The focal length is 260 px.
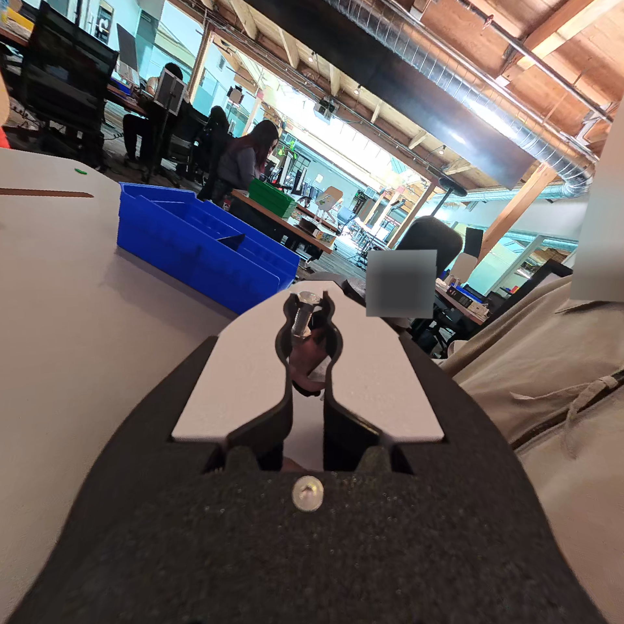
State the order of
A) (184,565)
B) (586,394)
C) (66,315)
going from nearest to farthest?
(184,565)
(586,394)
(66,315)

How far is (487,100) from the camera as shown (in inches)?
115.20

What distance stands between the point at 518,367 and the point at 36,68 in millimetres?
3090

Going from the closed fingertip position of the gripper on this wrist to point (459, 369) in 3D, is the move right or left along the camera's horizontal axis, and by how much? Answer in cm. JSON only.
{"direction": "right", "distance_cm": 19.9}

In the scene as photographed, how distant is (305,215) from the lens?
2.75m

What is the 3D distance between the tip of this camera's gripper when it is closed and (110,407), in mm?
217

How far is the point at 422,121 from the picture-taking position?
3.59 metres

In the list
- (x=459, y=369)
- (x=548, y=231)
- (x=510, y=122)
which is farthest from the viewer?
(x=548, y=231)

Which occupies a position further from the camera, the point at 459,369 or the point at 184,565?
the point at 459,369

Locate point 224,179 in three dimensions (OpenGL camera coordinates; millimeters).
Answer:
(-671, 1018, -2013)

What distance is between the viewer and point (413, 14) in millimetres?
2868

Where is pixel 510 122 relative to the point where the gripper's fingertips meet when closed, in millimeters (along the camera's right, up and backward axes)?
(2279, 2168, -2857)

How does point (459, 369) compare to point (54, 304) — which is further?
point (459, 369)

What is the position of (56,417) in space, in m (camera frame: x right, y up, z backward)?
(-0.199, -0.082, -0.204)

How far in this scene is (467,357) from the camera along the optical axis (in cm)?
34.9

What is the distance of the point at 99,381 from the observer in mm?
243

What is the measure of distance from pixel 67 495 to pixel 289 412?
0.20m

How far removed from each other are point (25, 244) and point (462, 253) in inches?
108.51

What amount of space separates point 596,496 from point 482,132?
4585 millimetres

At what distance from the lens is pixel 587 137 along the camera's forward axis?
10.162 ft

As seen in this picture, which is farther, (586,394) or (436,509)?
(586,394)

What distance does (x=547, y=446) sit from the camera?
0.21 metres

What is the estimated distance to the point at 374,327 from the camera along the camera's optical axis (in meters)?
0.10

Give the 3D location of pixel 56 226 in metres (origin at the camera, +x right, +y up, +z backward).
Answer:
(-0.390, 0.131, -0.399)

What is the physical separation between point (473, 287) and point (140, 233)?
18.134ft

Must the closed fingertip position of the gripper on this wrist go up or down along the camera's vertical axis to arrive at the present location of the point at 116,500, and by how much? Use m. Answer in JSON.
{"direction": "down", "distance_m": 0.046}

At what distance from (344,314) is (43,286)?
0.37m
